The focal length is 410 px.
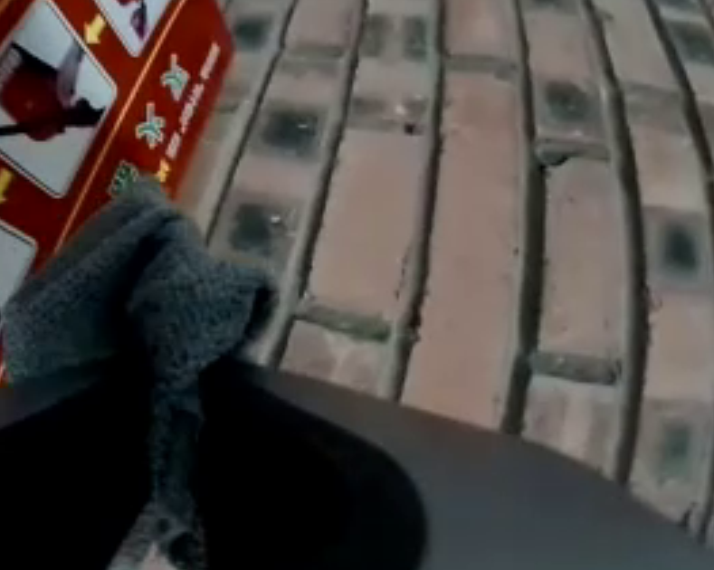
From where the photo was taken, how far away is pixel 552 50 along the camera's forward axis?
0.272 metres

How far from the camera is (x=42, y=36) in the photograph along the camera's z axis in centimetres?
9.6

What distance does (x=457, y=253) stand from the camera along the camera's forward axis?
0.763 ft

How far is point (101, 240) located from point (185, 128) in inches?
5.43

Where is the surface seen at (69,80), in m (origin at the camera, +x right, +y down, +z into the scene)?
(-0.108, -0.077, 0.117)

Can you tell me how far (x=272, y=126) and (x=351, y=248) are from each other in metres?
0.098

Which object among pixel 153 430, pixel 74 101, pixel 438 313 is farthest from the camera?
pixel 438 313

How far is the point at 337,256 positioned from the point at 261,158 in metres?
0.080

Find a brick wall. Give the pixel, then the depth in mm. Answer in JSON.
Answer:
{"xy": [544, 207], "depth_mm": 240}

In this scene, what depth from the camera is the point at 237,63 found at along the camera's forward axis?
269mm

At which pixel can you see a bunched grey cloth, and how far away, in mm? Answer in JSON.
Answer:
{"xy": [120, 289], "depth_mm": 101}

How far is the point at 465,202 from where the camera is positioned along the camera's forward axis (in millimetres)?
240

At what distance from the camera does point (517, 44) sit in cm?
27.3

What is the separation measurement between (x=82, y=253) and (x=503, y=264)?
0.202 metres

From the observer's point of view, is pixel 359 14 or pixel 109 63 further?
pixel 359 14

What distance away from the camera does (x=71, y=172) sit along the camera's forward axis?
0.439 ft

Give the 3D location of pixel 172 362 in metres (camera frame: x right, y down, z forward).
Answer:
(-0.043, 0.021, 0.097)

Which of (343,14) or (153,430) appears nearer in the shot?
(153,430)

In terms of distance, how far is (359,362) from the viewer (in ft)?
0.713
